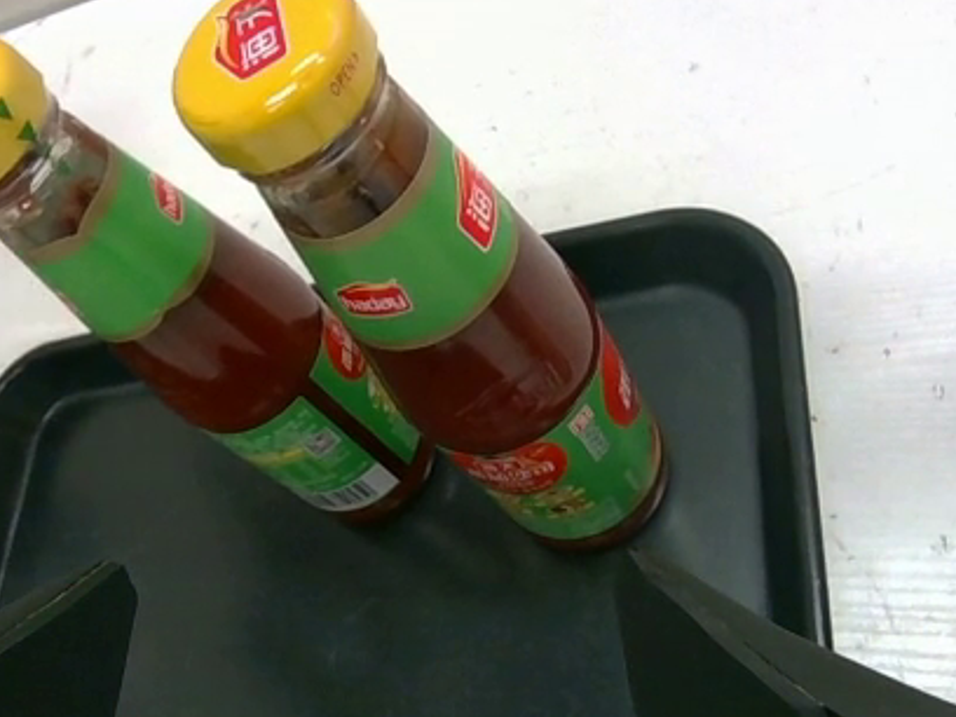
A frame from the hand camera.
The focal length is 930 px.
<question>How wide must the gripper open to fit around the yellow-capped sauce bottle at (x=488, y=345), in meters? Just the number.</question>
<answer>0.039</answer>
